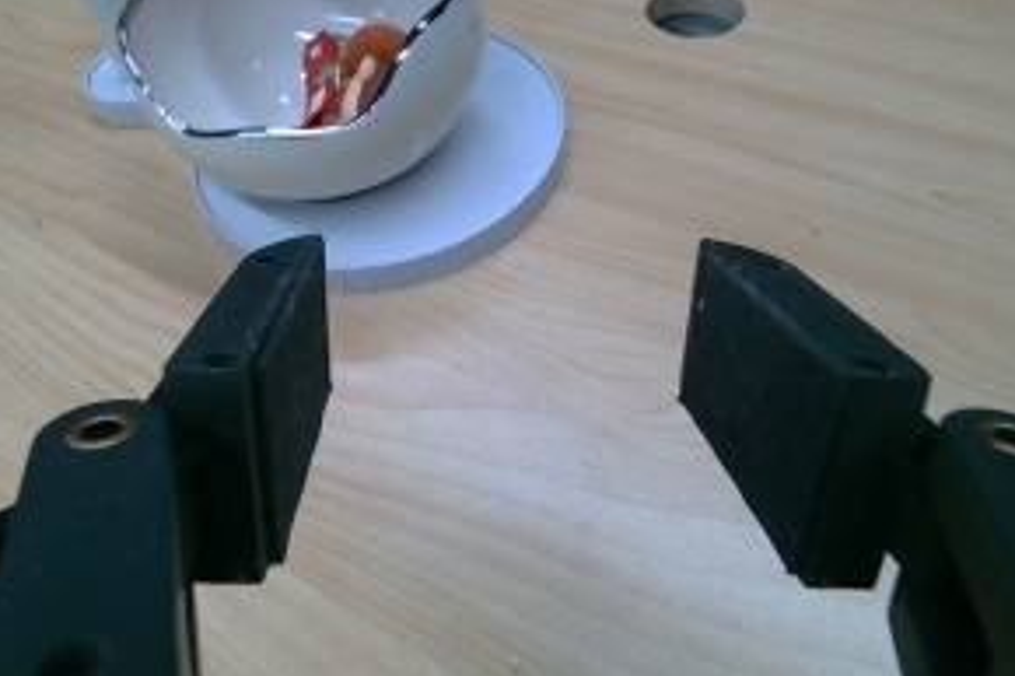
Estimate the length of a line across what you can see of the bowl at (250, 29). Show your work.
Actual size ≈ 13.4 cm
Opposite edges: (120, 29), (481, 29)
Apparent size = 481 - 120 = 361 px
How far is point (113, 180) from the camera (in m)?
0.36
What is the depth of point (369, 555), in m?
0.23
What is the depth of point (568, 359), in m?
0.27
